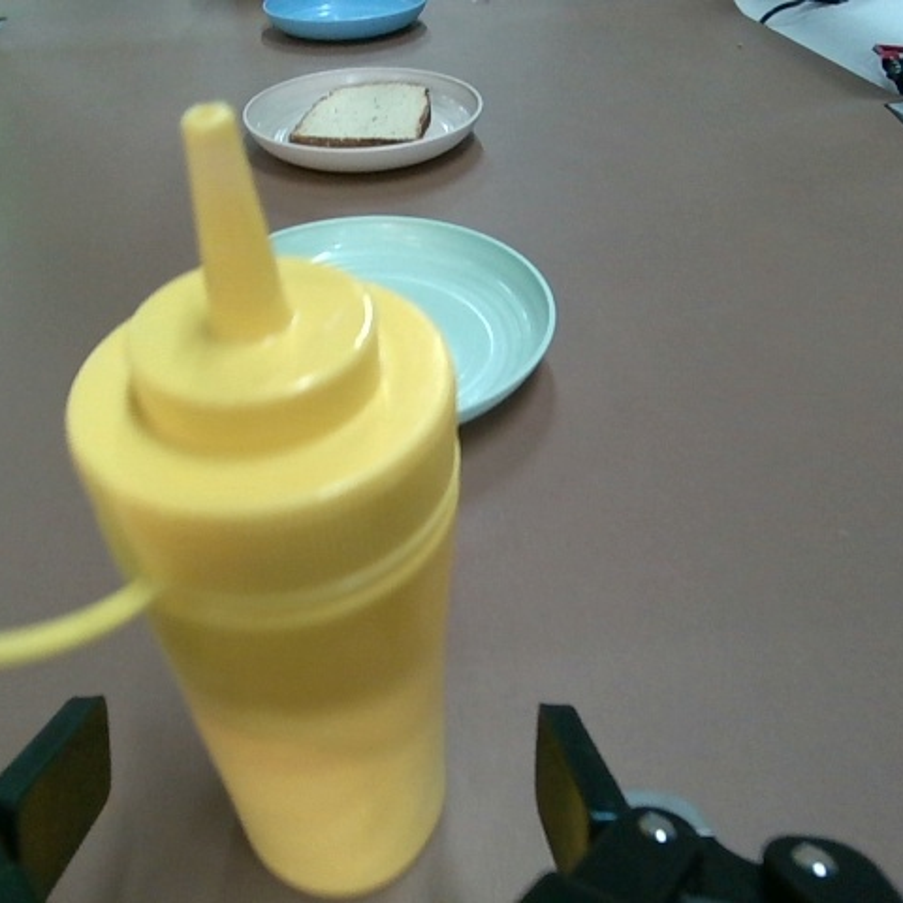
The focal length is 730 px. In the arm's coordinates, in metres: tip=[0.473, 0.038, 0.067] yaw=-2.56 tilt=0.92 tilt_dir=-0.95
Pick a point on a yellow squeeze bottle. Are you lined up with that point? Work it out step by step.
Yellow squeeze bottle: pixel (271, 565)
Where the gripper would land if it went straight down: (329, 719)
Error right in the picture: about 0.000 m
Error up in the picture: about -0.016 m (measured in the arm's xy plane; from this camera angle, the point appears above the landing spot)
Picture right, in the arm's axes = (cos(yaw), sin(yaw)) = (cos(-2.56), sin(-2.56)) = (-0.836, -0.549)
Picture up, in the arm's axes = (-sin(yaw), cos(yaw)) = (0.549, -0.836)
Move = error right * picture right + error up * picture up = 0.000 * (-0.836, -0.549) + (-0.016) * (0.549, -0.836) = (-0.009, 0.013) m
Goal = tip + move = (0.473, 0.038) + (-0.009, 0.013) = (0.464, 0.051) m
Distance to move = sqrt((-0.009)^2 + 0.013^2) = 0.016 m
Lined up (within 0.02 m)? 0.016 < 0.02, so yes
